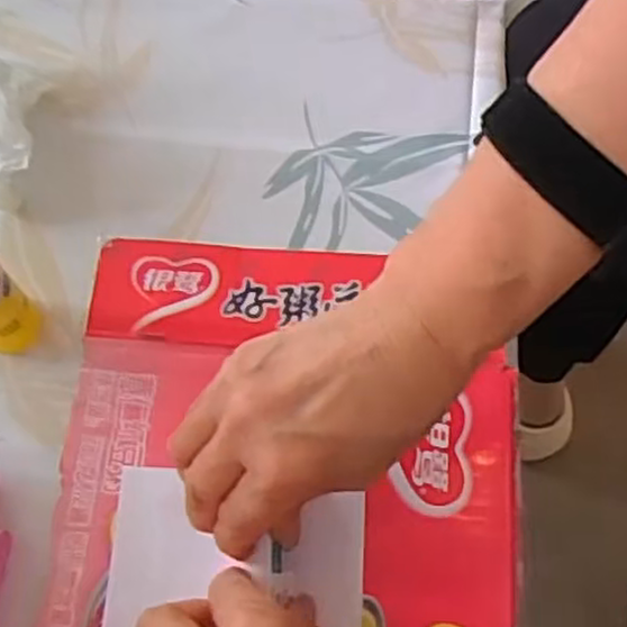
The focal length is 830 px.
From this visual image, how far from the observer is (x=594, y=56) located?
24.7 centimetres

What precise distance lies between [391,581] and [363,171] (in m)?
0.203

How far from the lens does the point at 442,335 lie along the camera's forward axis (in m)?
0.282

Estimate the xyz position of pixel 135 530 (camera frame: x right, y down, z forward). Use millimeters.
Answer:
(-78, 95, 365)

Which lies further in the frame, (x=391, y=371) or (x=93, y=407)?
(x=93, y=407)

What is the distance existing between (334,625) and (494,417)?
117 millimetres

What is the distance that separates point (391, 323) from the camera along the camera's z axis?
29.1 centimetres

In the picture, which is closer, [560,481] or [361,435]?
[361,435]

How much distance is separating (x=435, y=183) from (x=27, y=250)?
207 mm

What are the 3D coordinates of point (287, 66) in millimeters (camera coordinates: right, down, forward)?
(-14, -133, 452)

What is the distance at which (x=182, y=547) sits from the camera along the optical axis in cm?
36.3

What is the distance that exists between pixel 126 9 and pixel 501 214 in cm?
29.5

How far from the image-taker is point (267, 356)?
11.84 inches

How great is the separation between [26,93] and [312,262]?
0.177 meters

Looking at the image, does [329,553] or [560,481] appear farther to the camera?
[560,481]

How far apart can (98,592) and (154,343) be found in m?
0.113

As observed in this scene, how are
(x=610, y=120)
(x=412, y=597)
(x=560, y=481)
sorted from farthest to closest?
(x=560, y=481) > (x=412, y=597) > (x=610, y=120)

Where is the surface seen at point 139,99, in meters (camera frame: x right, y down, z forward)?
(-0.092, -0.114, 0.448)

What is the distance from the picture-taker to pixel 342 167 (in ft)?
1.416

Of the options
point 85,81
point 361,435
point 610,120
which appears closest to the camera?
point 610,120

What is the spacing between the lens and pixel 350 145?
0.438m

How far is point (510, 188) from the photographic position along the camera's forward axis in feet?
0.874

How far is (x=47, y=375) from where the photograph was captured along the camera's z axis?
393 millimetres
